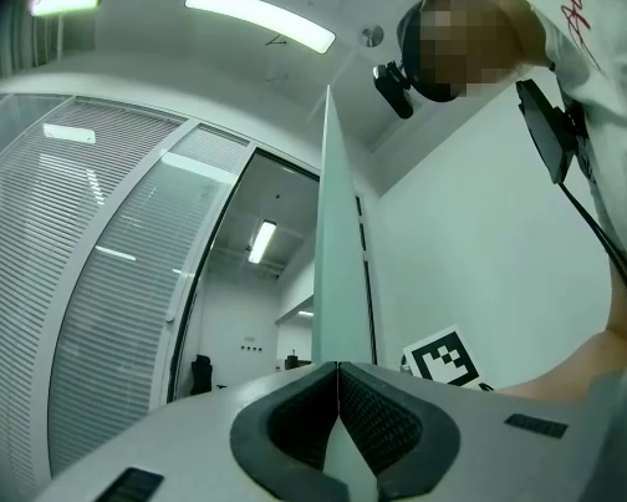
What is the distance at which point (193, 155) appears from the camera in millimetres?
915

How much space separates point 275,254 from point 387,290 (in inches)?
135.22

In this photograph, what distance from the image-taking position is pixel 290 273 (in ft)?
13.121

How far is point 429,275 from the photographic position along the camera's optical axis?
96.5 cm

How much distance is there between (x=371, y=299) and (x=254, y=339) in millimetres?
3575

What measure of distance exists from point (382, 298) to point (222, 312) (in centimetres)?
372.3

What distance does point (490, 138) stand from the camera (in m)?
0.785

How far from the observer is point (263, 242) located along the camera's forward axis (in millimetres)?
2914

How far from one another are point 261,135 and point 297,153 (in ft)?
0.978

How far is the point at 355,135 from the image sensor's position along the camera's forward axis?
2308 millimetres

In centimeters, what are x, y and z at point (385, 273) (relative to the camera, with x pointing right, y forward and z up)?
(46.0, 114.6, -14.1)

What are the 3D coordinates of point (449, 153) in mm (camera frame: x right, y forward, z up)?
(937, 1067, 720)

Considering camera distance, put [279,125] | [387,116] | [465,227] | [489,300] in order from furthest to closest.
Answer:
[387,116], [279,125], [465,227], [489,300]

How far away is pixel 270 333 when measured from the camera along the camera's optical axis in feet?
12.976

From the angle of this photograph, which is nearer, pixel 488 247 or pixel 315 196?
pixel 488 247

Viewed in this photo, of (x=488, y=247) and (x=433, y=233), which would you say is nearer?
(x=488, y=247)

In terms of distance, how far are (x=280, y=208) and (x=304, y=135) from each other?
1.787 meters

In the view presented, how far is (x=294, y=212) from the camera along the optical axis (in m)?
3.348

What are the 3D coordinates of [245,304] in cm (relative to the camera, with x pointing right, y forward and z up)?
(-154.3, 404.7, -117.7)

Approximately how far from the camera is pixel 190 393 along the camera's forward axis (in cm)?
247.8

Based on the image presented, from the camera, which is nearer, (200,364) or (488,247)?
(488,247)

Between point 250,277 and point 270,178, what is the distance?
249.0cm

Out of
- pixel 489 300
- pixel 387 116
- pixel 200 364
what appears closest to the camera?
pixel 489 300
